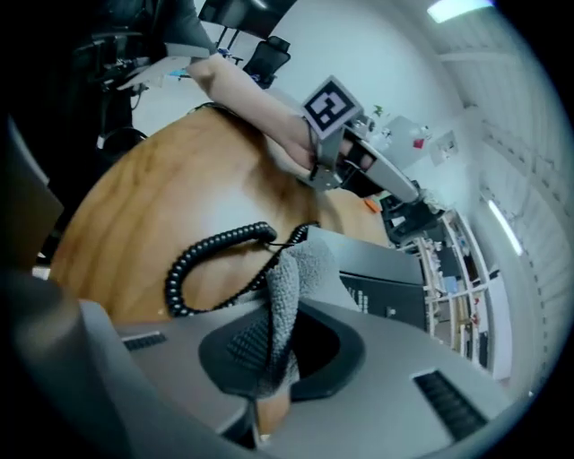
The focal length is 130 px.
The phone located at [387, 285] and the spot at pixel [213, 199] are 21.4 centimetres apart.
The spot at pixel [330, 144] and the spot at pixel [348, 114] are 4.2 centimetres apart.
The spot at pixel [229, 245] and the spot at pixel [300, 138] are 17.2 centimetres apart.
The spot at pixel [288, 164] and the spot at pixel [308, 221] are 11.4 centimetres apart.
The range from the camera to the phone located at [387, 285] is 12.9 centimetres.
Comparing the spot at pixel [229, 245] and the spot at pixel [330, 144], the smaller distance from the camera belongs to the spot at pixel [229, 245].
From the lens, the spot at pixel [213, 199] is about 12.6 centimetres away.
Between the spot at pixel [288, 164] and the spot at pixel [308, 221], the one more in the foreground is the spot at pixel [308, 221].
